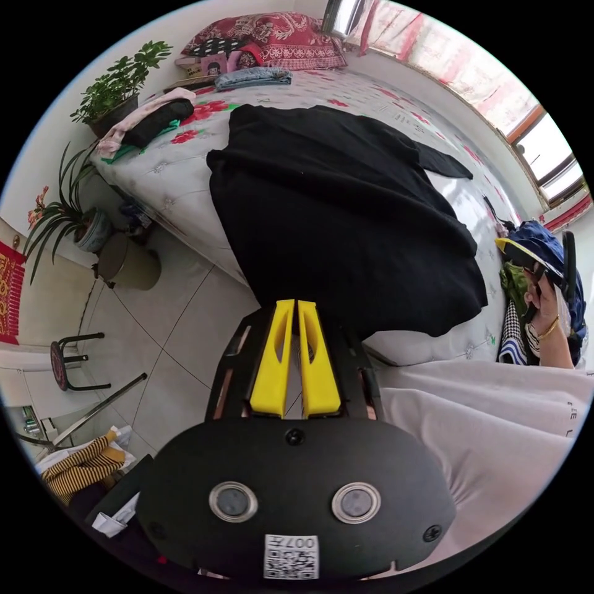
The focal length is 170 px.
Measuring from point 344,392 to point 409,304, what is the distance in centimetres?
21.5

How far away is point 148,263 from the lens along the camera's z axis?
772 mm

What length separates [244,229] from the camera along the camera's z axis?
0.22m

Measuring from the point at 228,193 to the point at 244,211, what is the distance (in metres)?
0.04

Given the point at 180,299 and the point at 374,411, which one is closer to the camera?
the point at 374,411

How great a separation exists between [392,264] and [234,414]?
0.26 metres

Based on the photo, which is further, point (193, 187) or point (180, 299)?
point (180, 299)

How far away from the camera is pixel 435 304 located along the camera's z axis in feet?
0.75

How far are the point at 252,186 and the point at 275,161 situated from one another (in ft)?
0.22

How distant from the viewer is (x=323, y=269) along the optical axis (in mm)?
221

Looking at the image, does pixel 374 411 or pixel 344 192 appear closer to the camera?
pixel 374 411

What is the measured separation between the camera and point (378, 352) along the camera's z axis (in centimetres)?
25.6

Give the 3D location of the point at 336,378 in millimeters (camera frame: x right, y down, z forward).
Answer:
(16, 33, 71)

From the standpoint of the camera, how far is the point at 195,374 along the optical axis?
85.1 cm

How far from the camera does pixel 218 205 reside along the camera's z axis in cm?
21.1

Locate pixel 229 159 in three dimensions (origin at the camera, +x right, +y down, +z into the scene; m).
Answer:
(-0.115, -0.232, 0.212)

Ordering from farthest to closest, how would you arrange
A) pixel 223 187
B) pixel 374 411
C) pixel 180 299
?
pixel 180 299, pixel 223 187, pixel 374 411

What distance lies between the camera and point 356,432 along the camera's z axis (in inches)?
1.82

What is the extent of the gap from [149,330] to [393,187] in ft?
4.38

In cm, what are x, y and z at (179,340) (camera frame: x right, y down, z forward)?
(-71.3, 23.0, 87.2)

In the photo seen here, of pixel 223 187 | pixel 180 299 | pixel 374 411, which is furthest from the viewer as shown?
pixel 180 299

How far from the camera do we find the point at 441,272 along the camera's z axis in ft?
0.79

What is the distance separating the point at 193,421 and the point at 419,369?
1.20 meters
